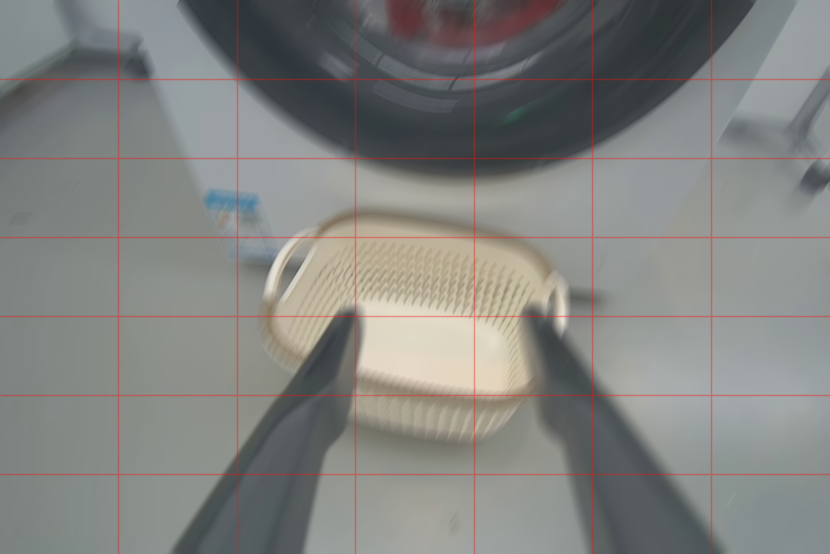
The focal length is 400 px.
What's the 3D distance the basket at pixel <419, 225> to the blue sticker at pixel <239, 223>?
~21.4 centimetres
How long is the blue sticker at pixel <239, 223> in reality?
~8.5 centimetres
